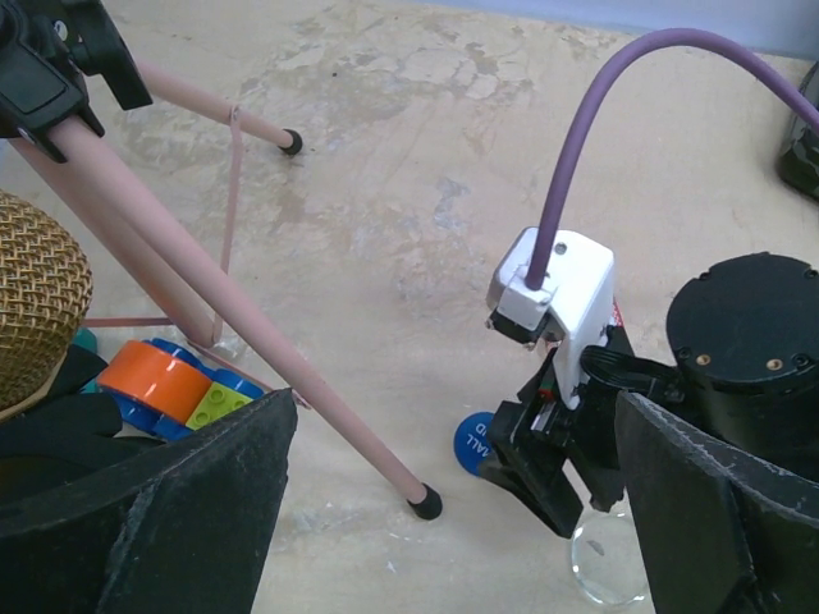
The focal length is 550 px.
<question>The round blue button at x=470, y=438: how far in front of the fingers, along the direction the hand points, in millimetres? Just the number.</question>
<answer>123</answer>
